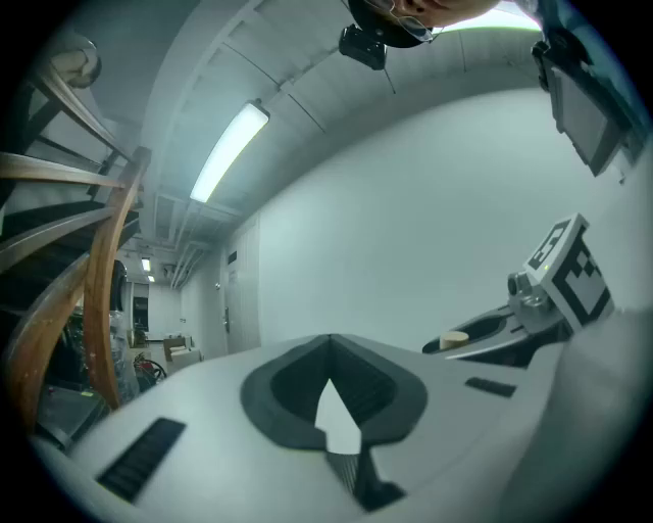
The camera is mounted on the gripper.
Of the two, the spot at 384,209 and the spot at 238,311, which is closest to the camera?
The spot at 384,209.
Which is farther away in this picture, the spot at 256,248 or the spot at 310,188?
The spot at 256,248.
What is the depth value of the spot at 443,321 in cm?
50.1 cm.
